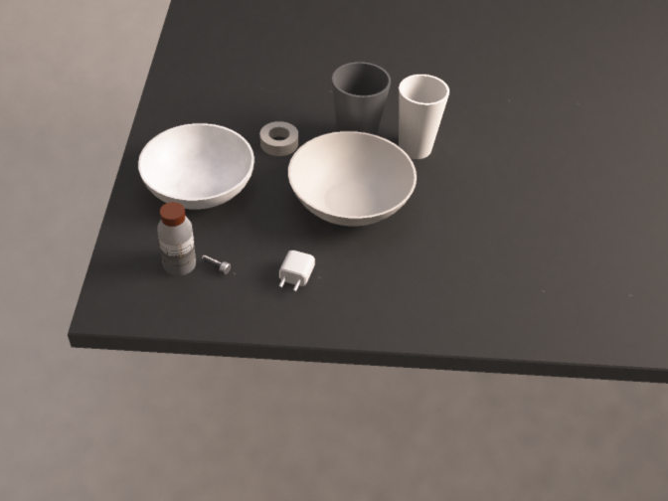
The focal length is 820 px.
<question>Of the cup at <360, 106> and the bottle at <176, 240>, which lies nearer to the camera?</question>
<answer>The bottle.</answer>
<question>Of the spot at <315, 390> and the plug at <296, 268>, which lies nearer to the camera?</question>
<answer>The plug at <296, 268>.</answer>
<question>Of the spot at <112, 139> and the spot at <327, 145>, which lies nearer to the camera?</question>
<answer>The spot at <327, 145>.</answer>
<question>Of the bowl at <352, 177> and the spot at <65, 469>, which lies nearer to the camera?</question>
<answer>The bowl at <352, 177>.</answer>
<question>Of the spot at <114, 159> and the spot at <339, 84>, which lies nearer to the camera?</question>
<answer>The spot at <339, 84>.</answer>
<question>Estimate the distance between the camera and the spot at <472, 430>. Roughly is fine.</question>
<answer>About 6 ft.</answer>
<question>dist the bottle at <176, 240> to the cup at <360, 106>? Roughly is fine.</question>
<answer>About 1 ft.</answer>
